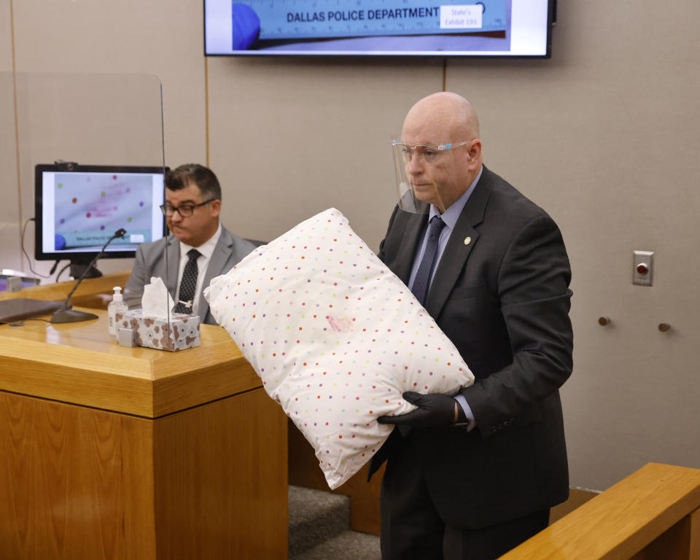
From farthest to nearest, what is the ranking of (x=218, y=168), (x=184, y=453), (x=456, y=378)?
(x=218, y=168), (x=184, y=453), (x=456, y=378)

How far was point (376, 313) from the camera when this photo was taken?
148 centimetres

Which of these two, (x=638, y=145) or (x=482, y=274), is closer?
(x=482, y=274)

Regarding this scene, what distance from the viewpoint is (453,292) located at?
1.51 m

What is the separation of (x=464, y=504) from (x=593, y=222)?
1579 mm

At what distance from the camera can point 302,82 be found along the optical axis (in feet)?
10.9

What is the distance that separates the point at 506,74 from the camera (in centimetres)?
291

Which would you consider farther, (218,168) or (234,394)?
(218,168)

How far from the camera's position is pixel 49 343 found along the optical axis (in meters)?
1.99

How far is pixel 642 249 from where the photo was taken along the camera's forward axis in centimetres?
275

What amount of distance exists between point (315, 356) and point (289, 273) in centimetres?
19

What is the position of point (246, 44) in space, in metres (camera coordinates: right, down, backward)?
(-0.44, -1.00, -3.33)

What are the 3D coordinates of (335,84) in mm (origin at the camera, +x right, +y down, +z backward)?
(-59, -809, -3252)

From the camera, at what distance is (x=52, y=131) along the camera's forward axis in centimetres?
238

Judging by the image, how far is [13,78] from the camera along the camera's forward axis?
7.78ft

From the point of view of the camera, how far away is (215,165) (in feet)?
11.7

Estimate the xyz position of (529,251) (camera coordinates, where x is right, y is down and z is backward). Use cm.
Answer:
(33, -5, -144)

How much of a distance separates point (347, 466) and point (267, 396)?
2.32 ft

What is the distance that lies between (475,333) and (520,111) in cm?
162

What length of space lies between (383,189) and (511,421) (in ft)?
6.04

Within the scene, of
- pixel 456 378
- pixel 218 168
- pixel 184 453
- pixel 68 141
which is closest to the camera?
pixel 456 378

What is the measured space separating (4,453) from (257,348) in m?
0.93

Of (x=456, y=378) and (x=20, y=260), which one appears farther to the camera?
(x=20, y=260)
